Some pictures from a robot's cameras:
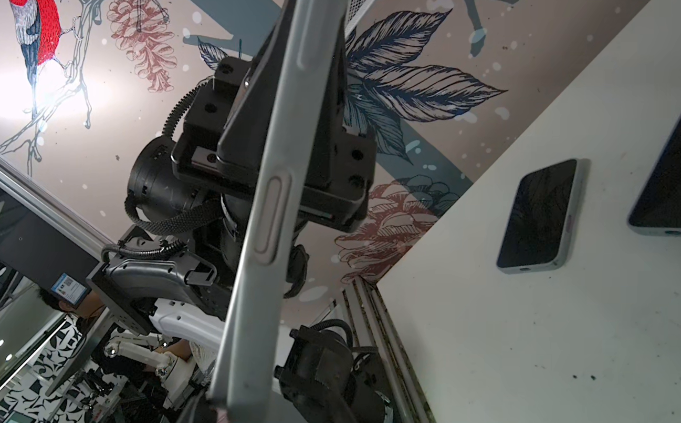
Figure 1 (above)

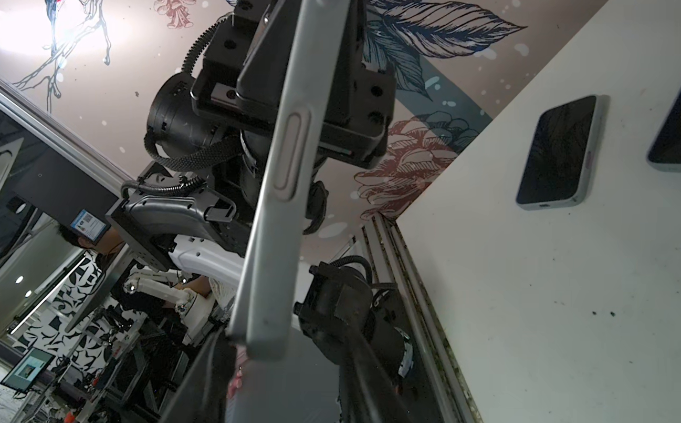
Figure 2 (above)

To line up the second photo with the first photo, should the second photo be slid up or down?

Down

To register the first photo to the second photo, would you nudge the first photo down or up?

Up

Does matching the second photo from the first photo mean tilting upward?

No

